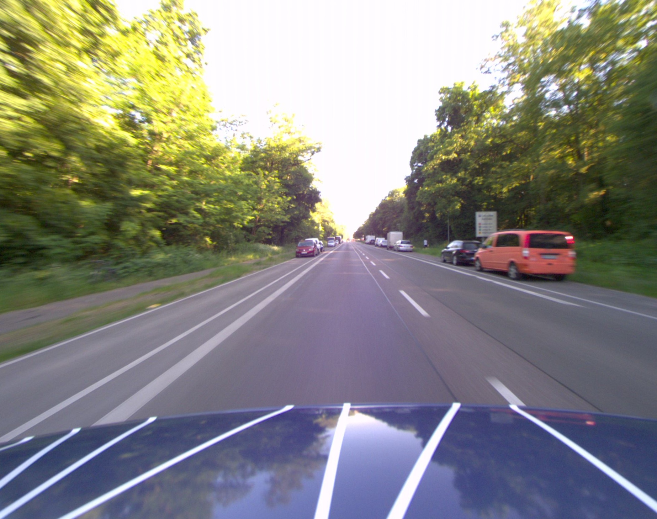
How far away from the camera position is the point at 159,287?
13.7 m

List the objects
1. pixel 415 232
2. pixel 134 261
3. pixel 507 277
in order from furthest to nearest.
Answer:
pixel 415 232
pixel 134 261
pixel 507 277

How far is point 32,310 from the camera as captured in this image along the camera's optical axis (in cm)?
955

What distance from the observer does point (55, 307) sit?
32.9 ft

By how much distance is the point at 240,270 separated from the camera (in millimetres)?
17721

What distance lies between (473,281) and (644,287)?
15.6 ft

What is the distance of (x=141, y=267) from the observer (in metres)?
14.6

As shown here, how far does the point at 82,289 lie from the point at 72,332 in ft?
17.2

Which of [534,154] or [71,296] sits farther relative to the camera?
[534,154]

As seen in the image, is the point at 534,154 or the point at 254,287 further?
the point at 534,154

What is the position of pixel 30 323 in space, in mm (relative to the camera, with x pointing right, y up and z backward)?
(-7036, -1495, -8258)

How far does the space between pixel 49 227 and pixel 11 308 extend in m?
4.40

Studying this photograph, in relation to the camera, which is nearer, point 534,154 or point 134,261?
point 134,261

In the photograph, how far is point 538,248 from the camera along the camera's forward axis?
35.2 feet

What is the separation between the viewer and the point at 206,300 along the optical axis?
9873 mm

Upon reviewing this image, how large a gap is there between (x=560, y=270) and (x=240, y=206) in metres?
19.8

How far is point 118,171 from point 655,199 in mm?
23003

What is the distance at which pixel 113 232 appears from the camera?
15.9 meters

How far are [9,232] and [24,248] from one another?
1.02 m

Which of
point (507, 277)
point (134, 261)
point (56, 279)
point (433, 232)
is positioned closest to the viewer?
point (56, 279)

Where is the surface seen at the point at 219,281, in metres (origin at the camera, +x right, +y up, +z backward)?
(-4.43, -0.87, -13.80)

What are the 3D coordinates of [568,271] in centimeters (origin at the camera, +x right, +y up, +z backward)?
(834, -42, -1073)

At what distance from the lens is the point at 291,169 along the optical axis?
44.9 meters
